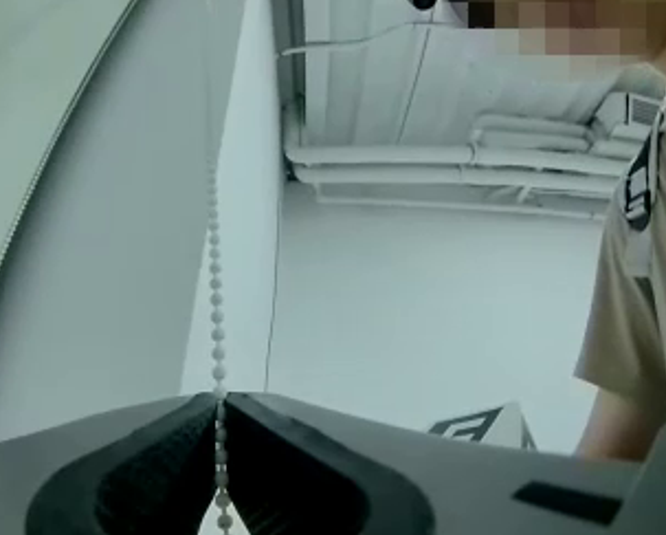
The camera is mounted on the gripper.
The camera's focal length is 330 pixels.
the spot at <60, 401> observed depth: 195 millimetres
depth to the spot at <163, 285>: 243 millimetres
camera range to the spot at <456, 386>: 1828 millimetres
